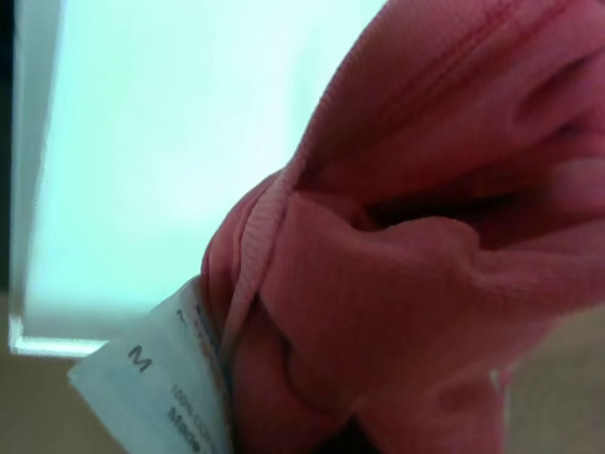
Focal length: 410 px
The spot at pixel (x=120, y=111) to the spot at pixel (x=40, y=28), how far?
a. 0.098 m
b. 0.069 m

b. 0.069 m

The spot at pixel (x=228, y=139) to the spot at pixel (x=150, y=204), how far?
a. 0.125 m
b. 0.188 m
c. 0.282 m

a. 0.125 m

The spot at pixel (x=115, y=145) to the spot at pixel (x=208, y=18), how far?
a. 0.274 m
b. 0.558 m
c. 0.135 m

c. 0.135 m

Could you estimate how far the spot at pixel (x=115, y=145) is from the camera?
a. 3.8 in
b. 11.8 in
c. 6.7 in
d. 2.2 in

b. 11.8 in

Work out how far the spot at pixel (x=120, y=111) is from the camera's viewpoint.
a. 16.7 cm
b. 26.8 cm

b. 26.8 cm

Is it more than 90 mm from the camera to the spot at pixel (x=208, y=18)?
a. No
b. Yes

b. Yes

